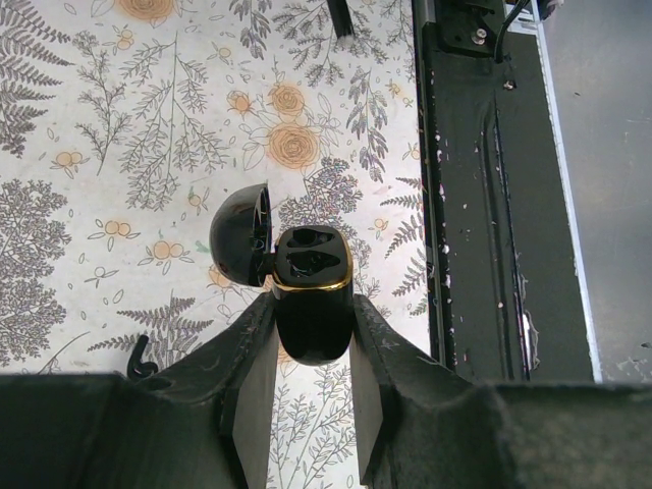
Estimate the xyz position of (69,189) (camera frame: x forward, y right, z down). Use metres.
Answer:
(0.297, -0.176, -0.038)

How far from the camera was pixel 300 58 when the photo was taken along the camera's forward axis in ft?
1.221

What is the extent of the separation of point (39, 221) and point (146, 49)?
157mm

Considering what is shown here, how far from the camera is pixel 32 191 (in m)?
0.291

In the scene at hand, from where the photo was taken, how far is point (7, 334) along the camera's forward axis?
263 mm

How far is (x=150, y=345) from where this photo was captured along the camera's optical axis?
0.281 meters

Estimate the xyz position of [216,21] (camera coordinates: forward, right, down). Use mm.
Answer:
(364, -91, -186)

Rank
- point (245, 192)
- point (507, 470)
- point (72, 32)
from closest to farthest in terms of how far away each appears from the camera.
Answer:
point (507, 470), point (245, 192), point (72, 32)

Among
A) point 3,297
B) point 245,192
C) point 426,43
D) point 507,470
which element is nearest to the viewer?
point 507,470

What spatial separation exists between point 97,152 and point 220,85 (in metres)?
0.107

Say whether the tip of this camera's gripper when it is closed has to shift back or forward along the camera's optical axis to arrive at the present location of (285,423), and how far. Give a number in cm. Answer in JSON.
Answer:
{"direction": "forward", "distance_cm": 13.7}

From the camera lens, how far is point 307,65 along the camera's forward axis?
0.371 m

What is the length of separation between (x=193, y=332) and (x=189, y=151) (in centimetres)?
13.4

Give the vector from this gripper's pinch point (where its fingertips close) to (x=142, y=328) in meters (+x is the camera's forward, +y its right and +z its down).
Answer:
(0.133, -0.116, 0.034)

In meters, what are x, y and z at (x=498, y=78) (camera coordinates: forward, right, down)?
(0.412, 0.162, -0.155)

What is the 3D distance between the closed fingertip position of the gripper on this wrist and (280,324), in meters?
0.031

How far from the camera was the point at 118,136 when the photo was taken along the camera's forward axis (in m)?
0.316

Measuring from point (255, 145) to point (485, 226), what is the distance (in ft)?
0.651

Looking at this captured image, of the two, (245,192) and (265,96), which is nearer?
(245,192)

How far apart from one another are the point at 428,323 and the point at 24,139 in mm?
317

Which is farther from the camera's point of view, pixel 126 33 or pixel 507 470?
pixel 126 33

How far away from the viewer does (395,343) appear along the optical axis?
0.324 ft

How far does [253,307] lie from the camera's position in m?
0.129

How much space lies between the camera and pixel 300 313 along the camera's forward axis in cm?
11.5

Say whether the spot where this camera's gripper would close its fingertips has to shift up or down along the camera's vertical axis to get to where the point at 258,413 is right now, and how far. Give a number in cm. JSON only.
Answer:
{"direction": "down", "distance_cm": 1.8}

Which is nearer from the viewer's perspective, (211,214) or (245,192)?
(245,192)

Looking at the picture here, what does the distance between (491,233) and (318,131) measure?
0.165 m
